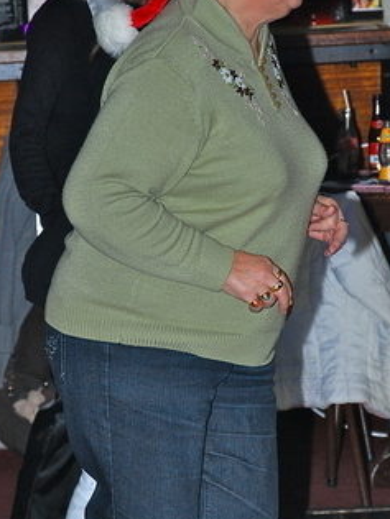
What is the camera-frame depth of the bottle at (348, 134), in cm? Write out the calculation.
Edge pixels: (348, 90), (347, 180)
Real size across the line of sight ≈ 22.8 cm
Apparent size = sqrt((348 - 347)^2 + (180 - 90)^2) = 90 px
Focal length ≈ 4290 px
Distance = focal length * real size / apparent size = 4290 * 22.8 / 90 = 1086.8 cm
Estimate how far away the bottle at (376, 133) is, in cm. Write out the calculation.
Edge pixels: (380, 95), (371, 170)
Real size across the line of sight ≈ 19.7 cm
Apparent size = sqrt((380 - 371)^2 + (170 - 95)^2) = 76 px
Distance = focal length * real size / apparent size = 4290 * 19.7 / 76 = 1112.0 cm
